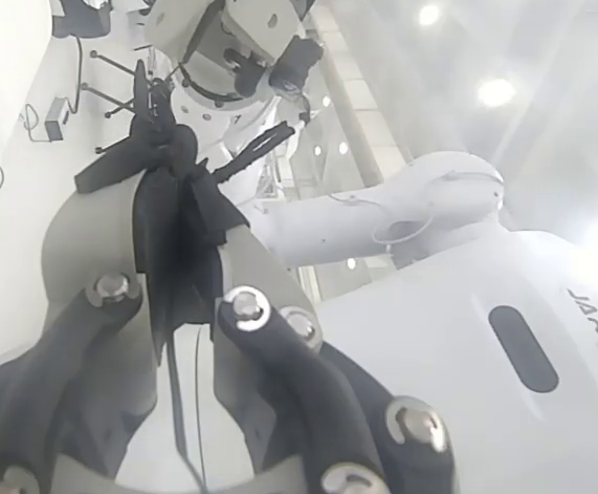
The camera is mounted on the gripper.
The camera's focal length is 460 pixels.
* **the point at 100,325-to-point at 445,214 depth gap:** 0.516 meters
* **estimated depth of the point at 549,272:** 0.463 meters
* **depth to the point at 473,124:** 5.090 meters
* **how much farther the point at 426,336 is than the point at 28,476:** 0.395 meters
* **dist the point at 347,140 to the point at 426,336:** 5.020 meters
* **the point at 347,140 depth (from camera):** 5.292 meters
